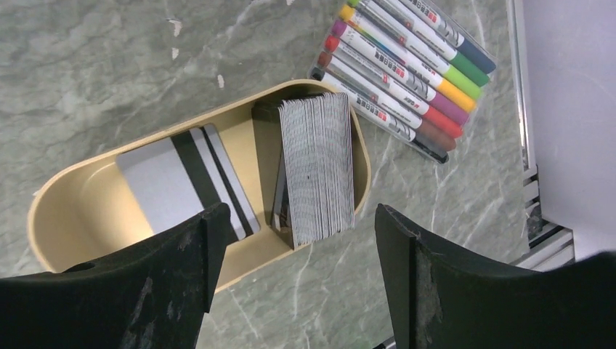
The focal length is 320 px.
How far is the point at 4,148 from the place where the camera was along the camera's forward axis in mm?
178

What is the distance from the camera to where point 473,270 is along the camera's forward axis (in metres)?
0.07

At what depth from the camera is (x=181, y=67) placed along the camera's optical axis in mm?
200

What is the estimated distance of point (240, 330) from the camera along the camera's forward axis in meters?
0.25

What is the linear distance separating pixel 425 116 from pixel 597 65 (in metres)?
0.18

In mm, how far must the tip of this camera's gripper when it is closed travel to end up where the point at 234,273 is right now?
84

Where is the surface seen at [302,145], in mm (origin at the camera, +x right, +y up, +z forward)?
(-6, 15, 178)

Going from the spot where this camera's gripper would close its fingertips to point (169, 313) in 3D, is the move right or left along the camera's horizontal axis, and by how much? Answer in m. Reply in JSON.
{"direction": "left", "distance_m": 0.035}

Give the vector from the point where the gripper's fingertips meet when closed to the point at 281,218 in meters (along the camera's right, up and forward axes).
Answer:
(-0.015, -0.010, 0.052)

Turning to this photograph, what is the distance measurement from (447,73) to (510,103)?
0.10m

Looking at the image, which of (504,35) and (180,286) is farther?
(504,35)

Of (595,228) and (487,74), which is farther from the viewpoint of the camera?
(595,228)

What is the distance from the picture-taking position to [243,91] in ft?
0.71

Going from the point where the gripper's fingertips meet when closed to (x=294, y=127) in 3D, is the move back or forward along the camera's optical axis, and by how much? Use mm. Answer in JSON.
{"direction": "forward", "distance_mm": 26}

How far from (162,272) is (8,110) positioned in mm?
170

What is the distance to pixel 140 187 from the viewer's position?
0.21 m

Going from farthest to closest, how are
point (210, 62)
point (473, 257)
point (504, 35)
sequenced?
point (504, 35), point (210, 62), point (473, 257)

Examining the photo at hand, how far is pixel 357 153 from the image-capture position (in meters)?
0.21

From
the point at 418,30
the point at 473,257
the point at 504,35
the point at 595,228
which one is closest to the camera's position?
the point at 473,257

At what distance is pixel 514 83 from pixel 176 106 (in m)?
0.30

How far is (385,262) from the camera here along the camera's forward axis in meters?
0.13

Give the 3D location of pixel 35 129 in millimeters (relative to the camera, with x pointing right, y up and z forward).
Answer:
(-161, 25, 181)

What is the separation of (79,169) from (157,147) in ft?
0.15

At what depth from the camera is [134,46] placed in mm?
189

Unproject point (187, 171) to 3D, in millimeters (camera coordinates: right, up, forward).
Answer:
(-86, 1, 213)

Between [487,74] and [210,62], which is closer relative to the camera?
[210,62]

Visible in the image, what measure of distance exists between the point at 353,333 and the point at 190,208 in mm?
193
